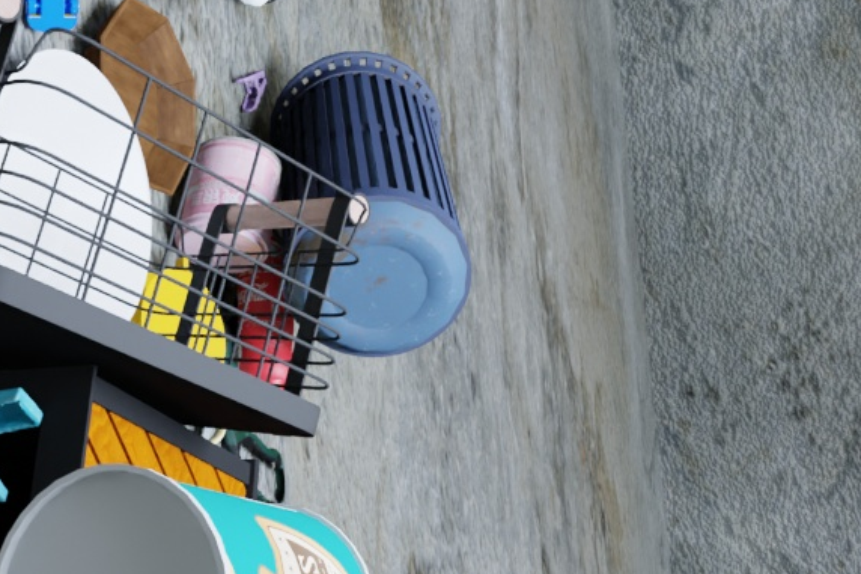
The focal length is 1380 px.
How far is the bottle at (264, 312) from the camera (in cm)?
101.6
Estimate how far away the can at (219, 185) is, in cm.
98.0
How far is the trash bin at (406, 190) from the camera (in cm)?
102.3
